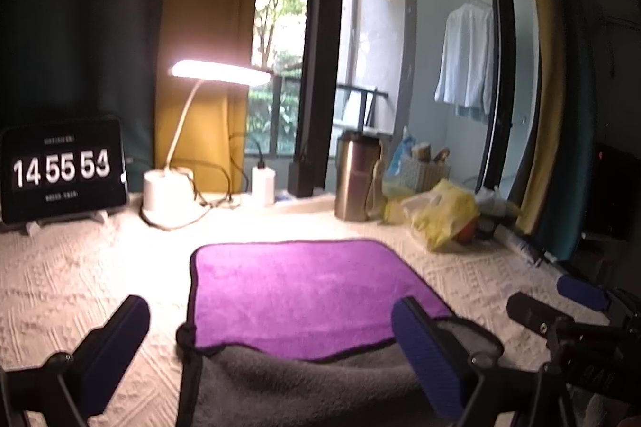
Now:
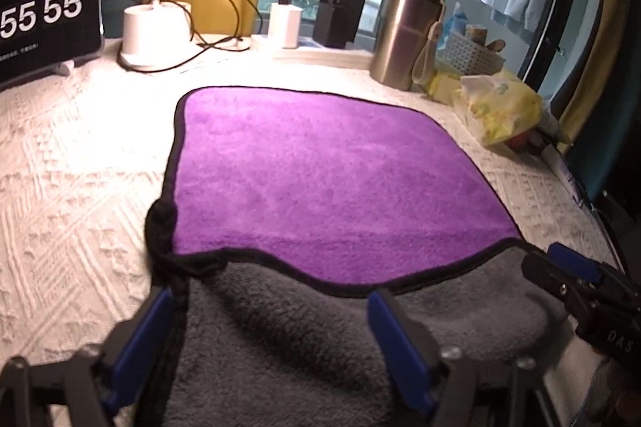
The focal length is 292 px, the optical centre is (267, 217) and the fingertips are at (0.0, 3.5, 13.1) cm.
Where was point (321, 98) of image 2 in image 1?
[291, 246]
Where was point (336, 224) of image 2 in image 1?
[294, 328]
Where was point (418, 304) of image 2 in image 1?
[346, 366]
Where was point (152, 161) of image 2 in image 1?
[178, 296]
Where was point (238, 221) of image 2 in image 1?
[233, 330]
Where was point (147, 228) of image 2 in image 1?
[178, 334]
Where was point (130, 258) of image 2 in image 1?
[170, 349]
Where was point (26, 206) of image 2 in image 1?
[93, 316]
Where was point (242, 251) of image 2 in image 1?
[235, 343]
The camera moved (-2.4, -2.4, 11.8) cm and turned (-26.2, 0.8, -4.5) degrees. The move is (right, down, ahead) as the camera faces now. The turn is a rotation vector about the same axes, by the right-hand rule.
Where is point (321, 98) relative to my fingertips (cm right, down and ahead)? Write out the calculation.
Same point in image 1: (291, 246)
Lens distortion: too large to triangulate
Estimated depth ≈ 28.8 cm
Right of the camera ≈ 5.7 cm
Down from the camera ≈ -12.6 cm
From the fingertips = (right, down, depth) - fingertips = (5.7, -12.6, 28.8) - (0.0, 3.5, 13.1) = (5.7, -16.1, 15.7) cm
Between the fingers? no
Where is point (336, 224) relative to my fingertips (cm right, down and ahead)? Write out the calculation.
Same point in image 1: (294, 328)
Lens distortion: small
With the camera's turn undone = (294, 328) rotated by (26.2, -0.8, 4.5) degrees = (285, 191)
Shift in x = 285 - 336 = -51 px
Pixels from centre = 285 - 267 = 18 px
Depth = (focal length × move right - pixels from centre × move ahead) / shift = (292 × (-2.4) - 18 × 11.8) / (-51) = (-700.8 - 212.4) / (-51) = -913.2 / (-51) = 17.9 cm
Right of the camera = (x - centre x) × depth / focal length = (336 - 267) × 17.9 / 292 = 4.2 cm
Down from the camera = (y - centre y) × depth / focal length = (224 - 217) × 17.9 / 292 = 0.4 cm
From the fingertips = (right, down, depth) - fingertips = (4.2, 0.4, 17.9) - (0.0, 3.5, 13.1) = (4.2, -3.1, 4.8) cm
Between the fingers? no
